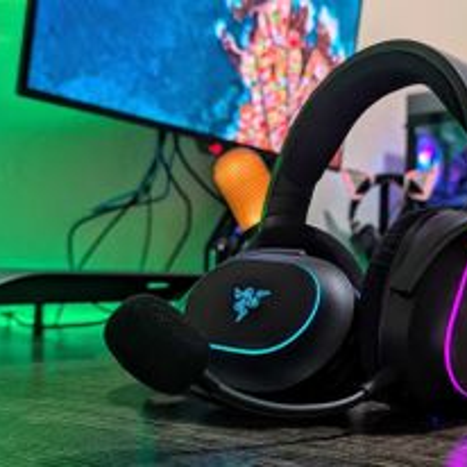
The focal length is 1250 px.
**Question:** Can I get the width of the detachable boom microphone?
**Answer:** I'd estimate 0.028 metres.

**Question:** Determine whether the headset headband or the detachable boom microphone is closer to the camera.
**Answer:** Should be the detachable boom microphone.

